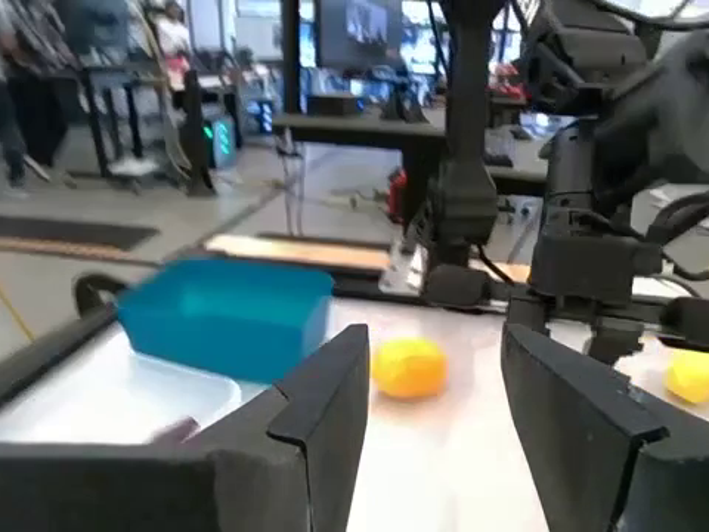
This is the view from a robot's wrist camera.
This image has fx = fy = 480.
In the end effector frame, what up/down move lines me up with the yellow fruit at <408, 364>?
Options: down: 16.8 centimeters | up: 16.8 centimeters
down: 16.8 centimeters

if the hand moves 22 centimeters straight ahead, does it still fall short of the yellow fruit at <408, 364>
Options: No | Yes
Yes

